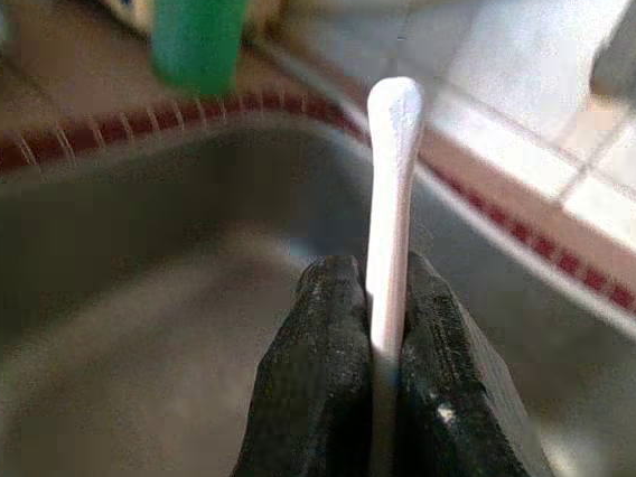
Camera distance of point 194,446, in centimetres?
31.2 cm
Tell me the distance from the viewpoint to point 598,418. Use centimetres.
31.7 cm
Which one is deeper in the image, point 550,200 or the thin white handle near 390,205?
point 550,200
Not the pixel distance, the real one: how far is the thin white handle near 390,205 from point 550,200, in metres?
0.356 m
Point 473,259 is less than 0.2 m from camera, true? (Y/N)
N
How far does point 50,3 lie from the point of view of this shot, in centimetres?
33.5 cm
